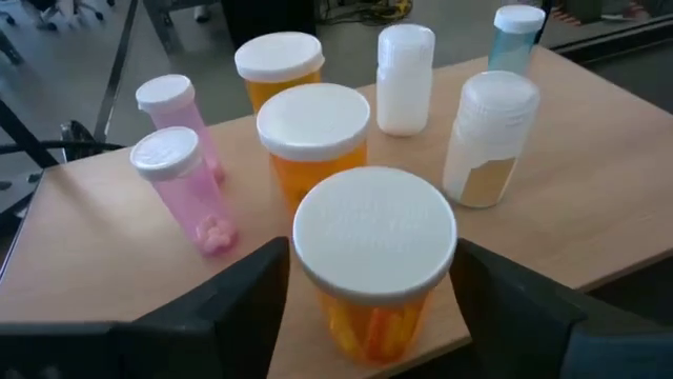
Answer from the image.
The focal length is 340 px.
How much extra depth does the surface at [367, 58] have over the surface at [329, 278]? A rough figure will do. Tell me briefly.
The surface at [367, 58] sits 214 centimetres further back.

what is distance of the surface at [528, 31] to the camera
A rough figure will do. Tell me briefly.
I'd estimate 20 centimetres.

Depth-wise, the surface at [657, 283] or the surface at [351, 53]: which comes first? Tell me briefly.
I'd say the surface at [657, 283].

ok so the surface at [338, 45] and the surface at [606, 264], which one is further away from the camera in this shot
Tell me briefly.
That would be the surface at [338, 45].

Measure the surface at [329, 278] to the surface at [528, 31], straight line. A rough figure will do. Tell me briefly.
Roughly 20 centimetres in a straight line.

